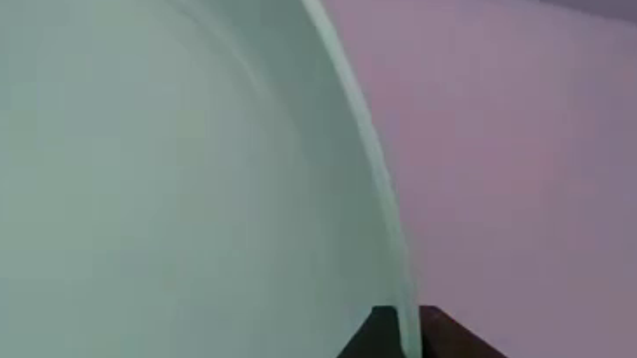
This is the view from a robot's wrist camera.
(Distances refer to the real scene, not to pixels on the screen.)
Compute the norm of the vector from point (145, 304) to point (70, 287). Tell me briefly.
=> Roughly 2.2 cm.
Say the depth of point (280, 315). Tell me briefly.
=> 11.9 cm from the camera.
What's the range from the camera to point (205, 353)? Tell me briefly.
=> That's 12.8 cm.
In this image, which is closer: point (273, 240) or point (417, 334)? Tell me briefly.
=> Looks like point (417, 334).
Find the depth of point (573, 294). Tell me briefly.
=> It's about 21.7 cm away.
How far does point (145, 304) lie from the point of view of this shot? Tell me briefly.
=> It's roughly 13.3 cm from the lens.
Has point (70, 287) got more than 8 cm of space between it and the camera?
=> yes
